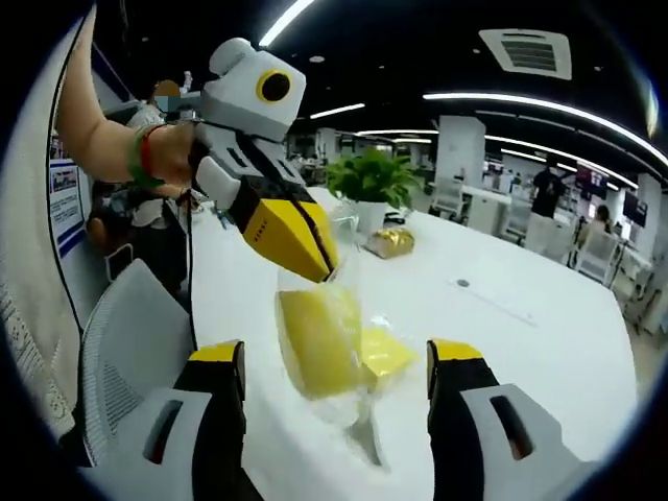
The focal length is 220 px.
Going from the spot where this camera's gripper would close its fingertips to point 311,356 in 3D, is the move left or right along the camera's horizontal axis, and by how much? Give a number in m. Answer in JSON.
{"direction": "left", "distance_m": 0.025}

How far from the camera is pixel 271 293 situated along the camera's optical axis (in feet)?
1.56

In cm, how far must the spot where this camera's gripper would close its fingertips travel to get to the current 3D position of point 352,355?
1.4

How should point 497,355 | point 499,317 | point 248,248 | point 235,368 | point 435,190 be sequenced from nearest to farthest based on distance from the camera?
point 235,368 → point 497,355 → point 499,317 → point 248,248 → point 435,190

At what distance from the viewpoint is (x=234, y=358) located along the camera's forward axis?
0.08m

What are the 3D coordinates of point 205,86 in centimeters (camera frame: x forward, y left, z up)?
(10.5, 9.4, 11.6)

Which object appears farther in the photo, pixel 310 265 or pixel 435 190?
pixel 435 190

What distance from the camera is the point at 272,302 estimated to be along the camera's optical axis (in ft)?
1.46

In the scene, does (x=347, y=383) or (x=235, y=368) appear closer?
(x=235, y=368)

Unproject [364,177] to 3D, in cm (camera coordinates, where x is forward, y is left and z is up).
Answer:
(69.7, -9.5, 22.9)

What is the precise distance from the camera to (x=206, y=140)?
0.359 ft

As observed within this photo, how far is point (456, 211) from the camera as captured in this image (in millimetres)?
2902

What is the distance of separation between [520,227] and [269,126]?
10.415 ft

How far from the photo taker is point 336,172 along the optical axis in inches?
31.33

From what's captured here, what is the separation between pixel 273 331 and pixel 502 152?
19.977 feet

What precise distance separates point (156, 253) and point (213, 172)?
1.13 meters

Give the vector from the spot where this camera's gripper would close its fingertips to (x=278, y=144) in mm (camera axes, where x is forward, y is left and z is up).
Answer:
(47, 62, 146)

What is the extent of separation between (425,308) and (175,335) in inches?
19.34

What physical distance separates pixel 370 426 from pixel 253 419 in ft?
0.49

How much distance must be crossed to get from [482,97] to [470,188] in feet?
5.95

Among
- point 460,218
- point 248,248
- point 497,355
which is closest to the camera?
point 497,355

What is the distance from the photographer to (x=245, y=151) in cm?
14.2

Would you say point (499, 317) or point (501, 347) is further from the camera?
point (499, 317)

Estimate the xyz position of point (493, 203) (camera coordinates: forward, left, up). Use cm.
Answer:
(236.5, -210.4, 59.7)

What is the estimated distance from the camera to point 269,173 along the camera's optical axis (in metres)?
0.14

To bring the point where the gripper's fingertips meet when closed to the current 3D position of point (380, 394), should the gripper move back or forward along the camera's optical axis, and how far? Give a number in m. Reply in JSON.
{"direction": "forward", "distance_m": 0.126}

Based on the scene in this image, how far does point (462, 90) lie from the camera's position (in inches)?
106.62
